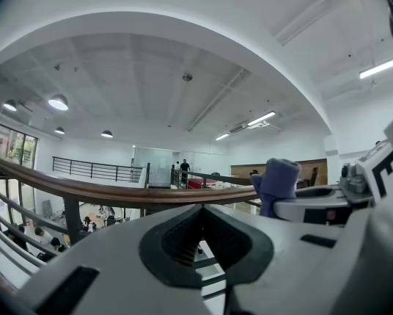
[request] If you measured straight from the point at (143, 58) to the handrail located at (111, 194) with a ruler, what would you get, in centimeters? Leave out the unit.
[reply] 324.2
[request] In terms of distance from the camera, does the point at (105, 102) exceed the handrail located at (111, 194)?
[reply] yep
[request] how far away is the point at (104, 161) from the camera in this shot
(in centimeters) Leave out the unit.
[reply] 534.3
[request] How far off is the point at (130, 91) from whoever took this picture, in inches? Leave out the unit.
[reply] 129.9
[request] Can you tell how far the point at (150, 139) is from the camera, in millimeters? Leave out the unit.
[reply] 6182
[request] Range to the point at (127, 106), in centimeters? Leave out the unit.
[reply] 431.2
